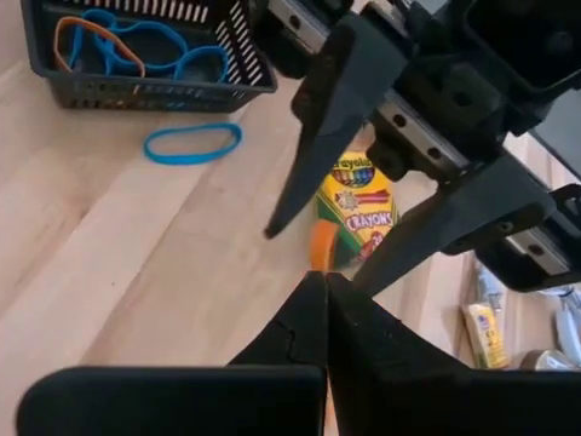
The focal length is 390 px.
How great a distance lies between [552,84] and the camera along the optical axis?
145 millimetres

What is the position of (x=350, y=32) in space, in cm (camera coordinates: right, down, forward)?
(2.1, -6.5, 13.8)

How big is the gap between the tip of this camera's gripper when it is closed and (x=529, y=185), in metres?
0.09

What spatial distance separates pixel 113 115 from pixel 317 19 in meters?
0.18

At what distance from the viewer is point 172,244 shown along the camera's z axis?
268 mm

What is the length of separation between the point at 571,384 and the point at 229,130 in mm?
311

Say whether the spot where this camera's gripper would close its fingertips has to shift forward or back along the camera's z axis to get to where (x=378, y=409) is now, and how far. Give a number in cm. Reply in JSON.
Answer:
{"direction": "back", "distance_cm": 5.0}

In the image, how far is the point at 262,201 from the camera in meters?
0.32

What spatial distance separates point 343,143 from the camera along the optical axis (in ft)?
0.45

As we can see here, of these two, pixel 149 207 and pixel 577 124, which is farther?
pixel 577 124

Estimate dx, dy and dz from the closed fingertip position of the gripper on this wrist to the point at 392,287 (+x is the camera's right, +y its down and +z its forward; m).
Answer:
(0.081, 0.044, 0.243)

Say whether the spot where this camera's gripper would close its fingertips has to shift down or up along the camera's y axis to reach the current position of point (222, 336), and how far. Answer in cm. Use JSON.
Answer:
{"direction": "down", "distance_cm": 6.0}

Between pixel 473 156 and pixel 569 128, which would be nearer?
pixel 473 156

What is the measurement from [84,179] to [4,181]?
42 millimetres

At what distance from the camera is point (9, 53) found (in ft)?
0.84

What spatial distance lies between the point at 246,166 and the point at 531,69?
21.5cm

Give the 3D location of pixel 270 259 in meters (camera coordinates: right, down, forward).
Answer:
(-0.015, 0.032, 0.301)

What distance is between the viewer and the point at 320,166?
0.437 feet

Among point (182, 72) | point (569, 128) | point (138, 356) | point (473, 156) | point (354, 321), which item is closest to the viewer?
point (354, 321)

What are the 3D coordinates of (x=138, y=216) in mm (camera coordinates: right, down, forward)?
(-102, -1, 263)

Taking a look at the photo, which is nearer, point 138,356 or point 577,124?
point 138,356

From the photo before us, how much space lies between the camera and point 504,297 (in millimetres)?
427

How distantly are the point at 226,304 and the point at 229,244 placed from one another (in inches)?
1.74

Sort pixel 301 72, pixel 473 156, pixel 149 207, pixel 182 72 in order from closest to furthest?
pixel 473 156 < pixel 301 72 < pixel 149 207 < pixel 182 72

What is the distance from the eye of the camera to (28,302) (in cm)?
21.7

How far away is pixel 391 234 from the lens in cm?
15.6
